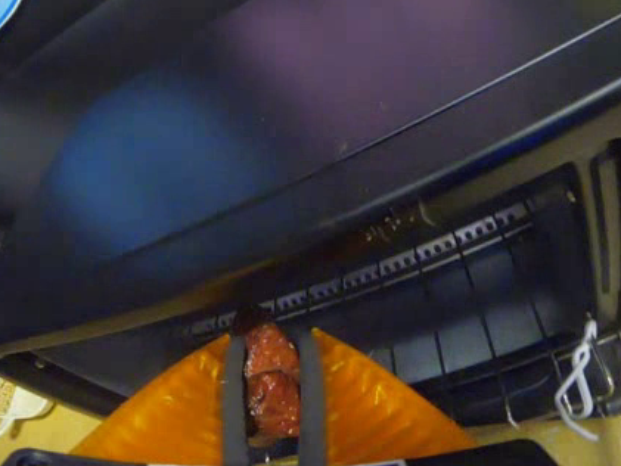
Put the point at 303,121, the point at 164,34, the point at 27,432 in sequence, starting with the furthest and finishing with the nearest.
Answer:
1. the point at 164,34
2. the point at 27,432
3. the point at 303,121

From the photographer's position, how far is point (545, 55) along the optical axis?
0.284 ft

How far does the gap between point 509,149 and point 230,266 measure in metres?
0.064

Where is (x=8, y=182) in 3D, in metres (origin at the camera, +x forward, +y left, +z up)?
(0.641, 0.466, 0.071)

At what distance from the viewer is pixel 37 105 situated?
0.568 metres

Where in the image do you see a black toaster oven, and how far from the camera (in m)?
[429, 81], 0.104 m

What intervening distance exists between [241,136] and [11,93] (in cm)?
59.2

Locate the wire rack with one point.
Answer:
[475,303]

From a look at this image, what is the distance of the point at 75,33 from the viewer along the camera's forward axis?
505mm

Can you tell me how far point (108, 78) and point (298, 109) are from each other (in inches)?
21.02

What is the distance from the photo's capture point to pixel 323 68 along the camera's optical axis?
0.451 ft

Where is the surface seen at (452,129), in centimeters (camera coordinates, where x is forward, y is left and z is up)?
(9.1, -2.8, 2.3)

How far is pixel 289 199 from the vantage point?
107 millimetres

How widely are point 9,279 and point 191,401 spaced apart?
0.125 m

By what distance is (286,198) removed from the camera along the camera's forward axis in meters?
0.108

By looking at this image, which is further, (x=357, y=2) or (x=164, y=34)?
(x=164, y=34)

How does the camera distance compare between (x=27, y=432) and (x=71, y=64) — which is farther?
(x=71, y=64)

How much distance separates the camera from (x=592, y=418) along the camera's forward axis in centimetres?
18.2

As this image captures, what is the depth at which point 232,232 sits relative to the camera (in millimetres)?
111
